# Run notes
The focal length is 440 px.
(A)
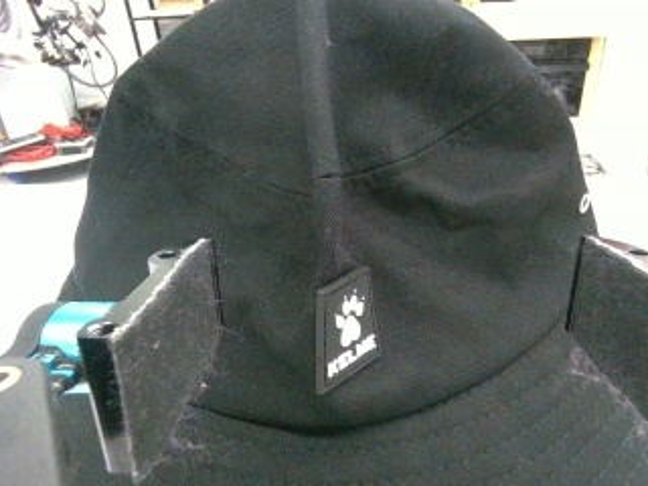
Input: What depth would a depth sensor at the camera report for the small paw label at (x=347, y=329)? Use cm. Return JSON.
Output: {"result_cm": 13.4}
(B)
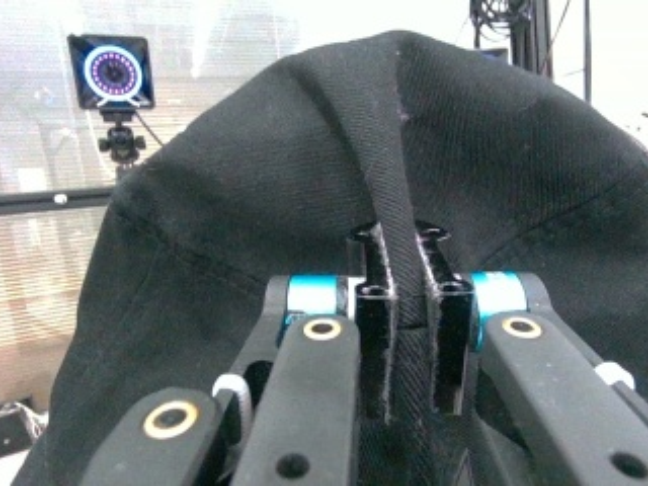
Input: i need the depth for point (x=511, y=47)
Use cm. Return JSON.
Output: {"result_cm": 124.6}
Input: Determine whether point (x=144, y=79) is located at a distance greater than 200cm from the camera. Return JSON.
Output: {"result": false}
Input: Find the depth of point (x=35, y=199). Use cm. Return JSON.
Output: {"result_cm": 83.1}
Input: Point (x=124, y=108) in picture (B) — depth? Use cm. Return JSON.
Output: {"result_cm": 82.8}
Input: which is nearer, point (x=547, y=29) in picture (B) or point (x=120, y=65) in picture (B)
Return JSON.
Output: {"result": "point (x=120, y=65) in picture (B)"}
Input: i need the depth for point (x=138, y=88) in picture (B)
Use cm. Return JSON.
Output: {"result_cm": 82.7}
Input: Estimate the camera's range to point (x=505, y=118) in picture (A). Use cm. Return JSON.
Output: {"result_cm": 15.6}
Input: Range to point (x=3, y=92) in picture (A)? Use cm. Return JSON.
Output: {"result_cm": 262.8}
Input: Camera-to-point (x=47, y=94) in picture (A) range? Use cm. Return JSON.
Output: {"result_cm": 282.3}
